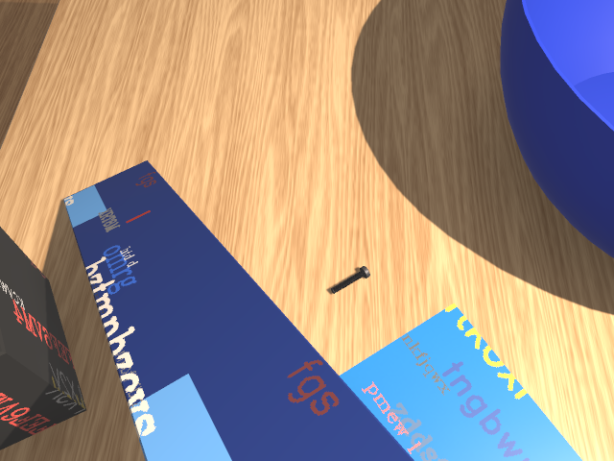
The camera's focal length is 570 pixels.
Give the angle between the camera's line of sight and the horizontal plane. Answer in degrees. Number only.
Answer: 59
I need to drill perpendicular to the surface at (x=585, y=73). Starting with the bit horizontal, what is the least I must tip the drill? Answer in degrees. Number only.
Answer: 43
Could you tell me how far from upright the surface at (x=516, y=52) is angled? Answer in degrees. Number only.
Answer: 4
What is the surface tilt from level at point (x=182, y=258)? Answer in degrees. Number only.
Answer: 32
